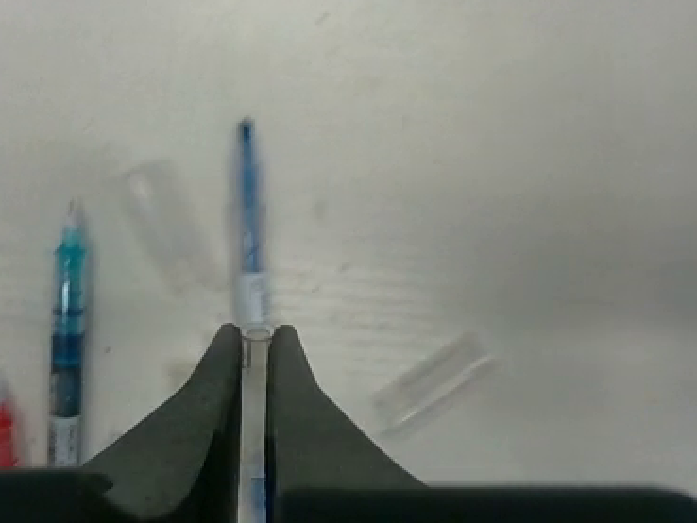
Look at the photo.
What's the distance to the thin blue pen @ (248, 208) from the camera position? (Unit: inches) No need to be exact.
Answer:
9 inches
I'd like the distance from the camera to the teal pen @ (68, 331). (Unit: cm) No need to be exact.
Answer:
21 centimetres
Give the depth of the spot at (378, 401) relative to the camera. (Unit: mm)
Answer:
245 millimetres
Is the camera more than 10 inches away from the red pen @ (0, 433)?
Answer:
no
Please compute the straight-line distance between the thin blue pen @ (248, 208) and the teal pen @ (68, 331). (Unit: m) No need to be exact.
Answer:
0.06 metres
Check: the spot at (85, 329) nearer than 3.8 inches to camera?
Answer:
no
